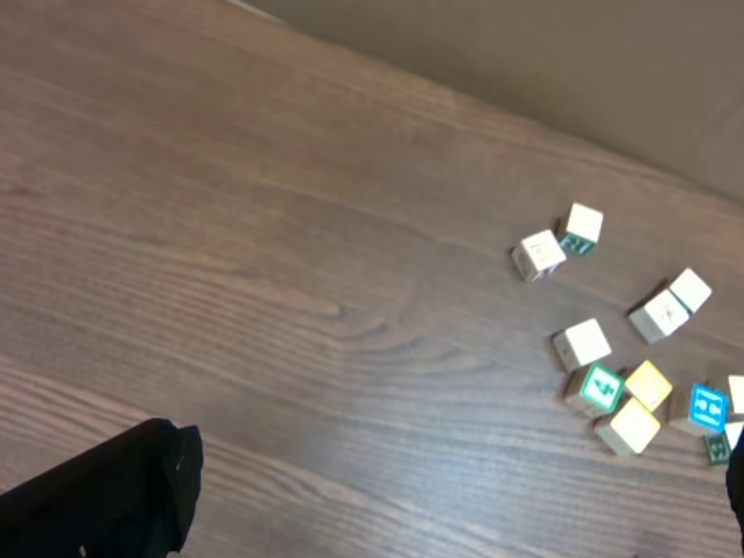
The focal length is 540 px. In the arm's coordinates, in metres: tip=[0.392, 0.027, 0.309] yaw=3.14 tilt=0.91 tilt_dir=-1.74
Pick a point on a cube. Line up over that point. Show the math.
Cube: at (595, 385)
Where the gripper would land: (348, 495)
Error right in the image ≈ 0.179 m
Error up in the image ≈ 0.079 m
Image right, in the arm's axes = (cos(yaw), sin(yaw)) = (cos(3.14), sin(3.14)) = (-1.000, 0.002)
Image up, in the arm's axes = (-sin(yaw), cos(yaw)) = (-0.002, -1.000)
Move = error right · image right + error up · image up = 0.179 · (-1.000, 0.002) + 0.079 · (-0.002, -1.000) = (-0.179, -0.079) m
New position = tip + move = (0.392, 0.027) + (-0.179, -0.079) = (0.213, -0.052) m
Distance to move = √((-0.179)² + (-0.079)²) = 0.196 m
Lined up already (within 0.02 m)? 0.196 ≥ 0.02, so no
